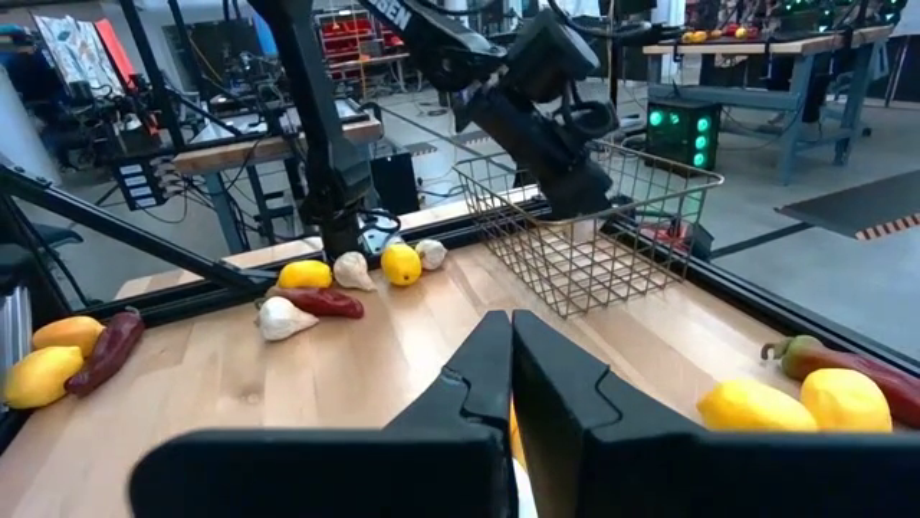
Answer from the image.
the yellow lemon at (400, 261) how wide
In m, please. 0.052 m
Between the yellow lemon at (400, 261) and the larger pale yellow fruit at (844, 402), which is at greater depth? the yellow lemon
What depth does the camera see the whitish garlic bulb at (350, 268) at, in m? 0.620 m
